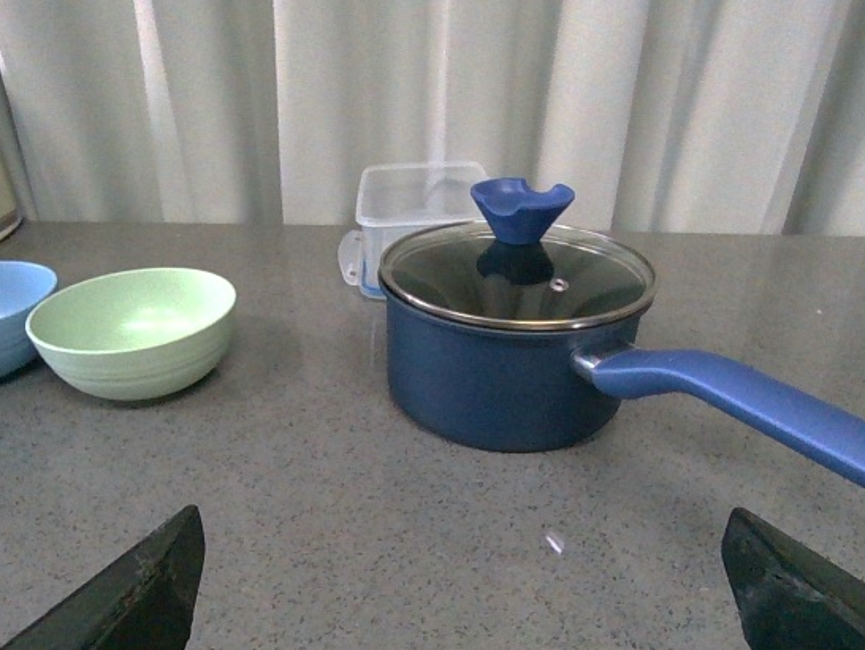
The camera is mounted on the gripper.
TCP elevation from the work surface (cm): 16.6
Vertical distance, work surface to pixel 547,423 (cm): 2.5
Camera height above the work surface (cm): 23.7
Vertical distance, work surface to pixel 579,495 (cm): 0.0
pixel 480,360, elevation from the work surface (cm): 6.5
